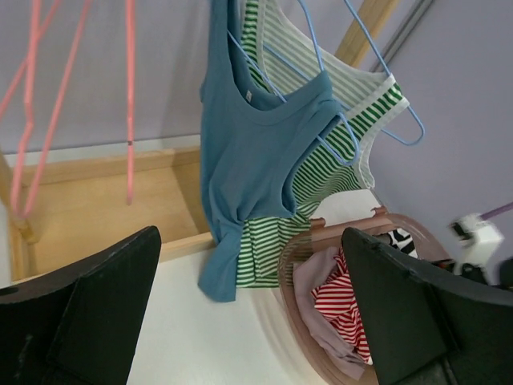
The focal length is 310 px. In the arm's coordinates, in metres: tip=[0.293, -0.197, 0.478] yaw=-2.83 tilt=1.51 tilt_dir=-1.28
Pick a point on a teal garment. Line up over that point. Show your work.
Teal garment: at (257, 136)
Going straight down, the gripper lands at: (167, 369)
Offset right in the picture ≈ 0.055 m
Offset up in the picture ≈ 0.261 m
Picture right, in the arm's axes = (cos(yaw), sin(yaw)) = (cos(-2.83), sin(-2.83)) = (-0.952, -0.307)
Picture up, in the arm's axes = (-sin(yaw), cos(yaw)) = (0.307, -0.952)
Move = offset right × picture right + offset up × picture up = 0.055 × (-0.952, -0.307) + 0.261 × (0.307, -0.952) = (0.028, -0.265) m
Target = tip + move = (0.293, -0.197) + (0.028, -0.265) = (0.321, -0.462) m
Length of the move = √(0.028² + (-0.265)²) = 0.266 m
Lined up before the move (within 0.02 m)? 0.266 ≥ 0.02, so no
